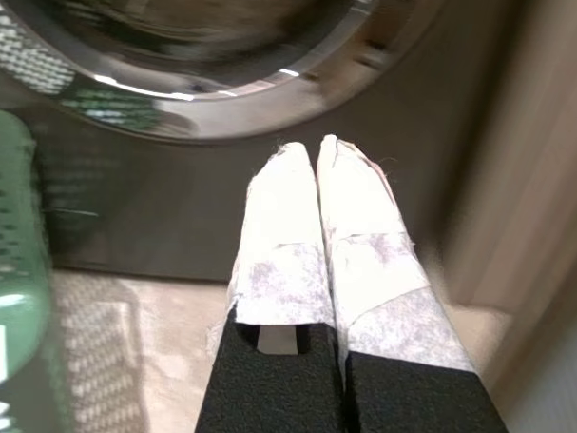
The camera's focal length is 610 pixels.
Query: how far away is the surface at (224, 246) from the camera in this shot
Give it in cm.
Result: 83 centimetres
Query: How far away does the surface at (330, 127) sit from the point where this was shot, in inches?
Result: 26 inches
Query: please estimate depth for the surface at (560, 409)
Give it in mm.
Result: 380 millimetres
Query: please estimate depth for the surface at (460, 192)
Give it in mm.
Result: 823 millimetres
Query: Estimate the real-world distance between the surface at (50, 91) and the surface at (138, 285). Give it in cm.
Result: 33 centimetres
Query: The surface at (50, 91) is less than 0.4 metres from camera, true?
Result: No
